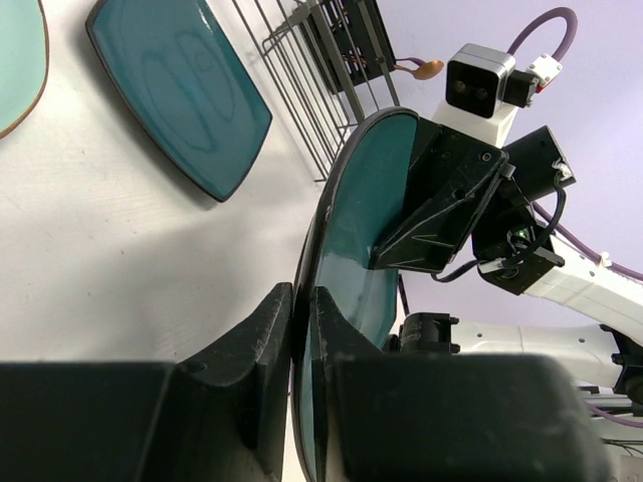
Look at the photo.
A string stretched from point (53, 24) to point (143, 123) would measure 0.081 meters.
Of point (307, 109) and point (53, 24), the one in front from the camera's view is point (53, 24).
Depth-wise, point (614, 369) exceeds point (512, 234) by 0.087 meters.
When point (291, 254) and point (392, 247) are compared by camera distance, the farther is point (291, 254).
